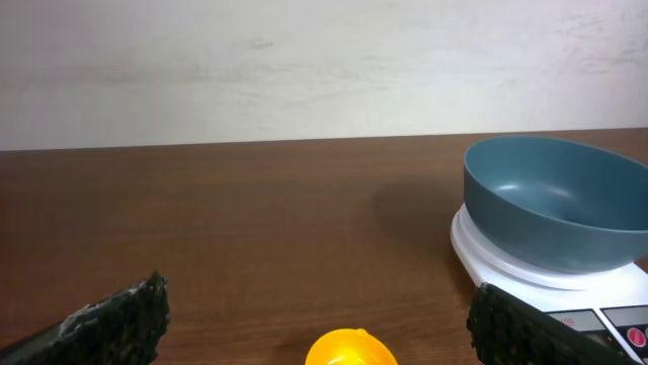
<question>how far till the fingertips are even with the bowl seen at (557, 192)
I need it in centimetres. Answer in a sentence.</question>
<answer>In the pointing direction, the distance still to close between the jaws and the bowl seen at (557, 192) is 24.7 cm.</answer>
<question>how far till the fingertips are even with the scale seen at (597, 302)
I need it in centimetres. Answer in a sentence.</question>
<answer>In the pointing direction, the distance still to close between the jaws and the scale seen at (597, 302) is 12.9 cm.</answer>
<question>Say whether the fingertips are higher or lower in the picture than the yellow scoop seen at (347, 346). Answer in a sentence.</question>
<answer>The fingertips are higher in the picture.</answer>
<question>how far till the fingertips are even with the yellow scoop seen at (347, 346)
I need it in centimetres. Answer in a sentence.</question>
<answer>In the pointing direction, the distance still to close between the jaws and the yellow scoop seen at (347, 346) is 8.7 cm.</answer>
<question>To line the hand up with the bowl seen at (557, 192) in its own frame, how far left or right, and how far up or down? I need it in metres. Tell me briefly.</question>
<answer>Shift 0.256 m right and 0.094 m down.</answer>
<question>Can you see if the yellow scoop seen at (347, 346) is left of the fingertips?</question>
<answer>No</answer>
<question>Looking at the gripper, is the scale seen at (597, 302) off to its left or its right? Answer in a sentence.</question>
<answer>For alignment with the scale seen at (597, 302), the direction of travel is right.</answer>
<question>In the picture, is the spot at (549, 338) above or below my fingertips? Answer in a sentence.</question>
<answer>The spot at (549, 338) appears below the fingertips in the picture.</answer>
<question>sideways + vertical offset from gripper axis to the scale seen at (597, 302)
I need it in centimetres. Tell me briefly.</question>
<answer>It's 22.7 cm right and 13.5 cm down.</answer>
